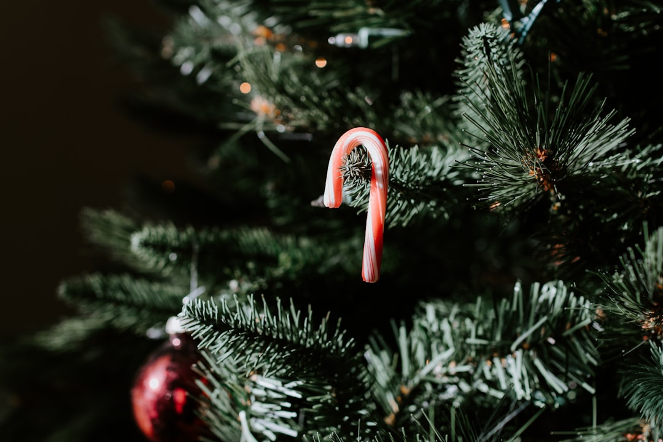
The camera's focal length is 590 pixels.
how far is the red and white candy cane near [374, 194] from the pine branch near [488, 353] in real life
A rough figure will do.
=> 0.10 m
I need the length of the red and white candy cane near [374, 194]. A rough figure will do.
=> 0.06 m
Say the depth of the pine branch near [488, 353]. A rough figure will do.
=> 0.27 m
